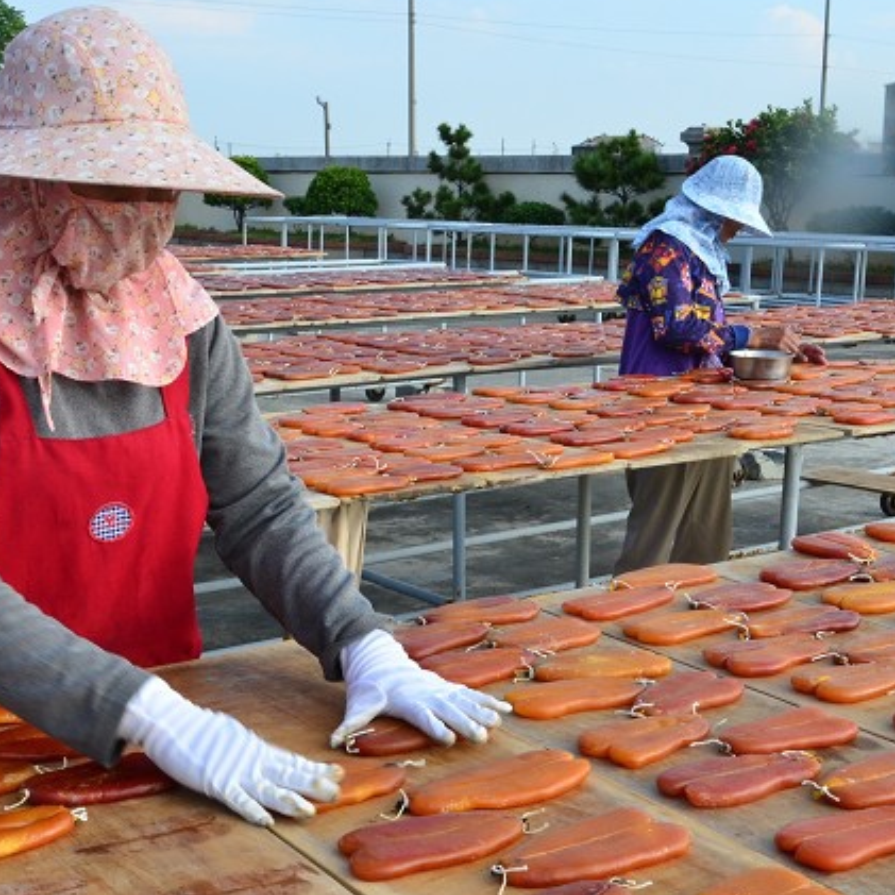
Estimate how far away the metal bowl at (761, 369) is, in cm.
643.8
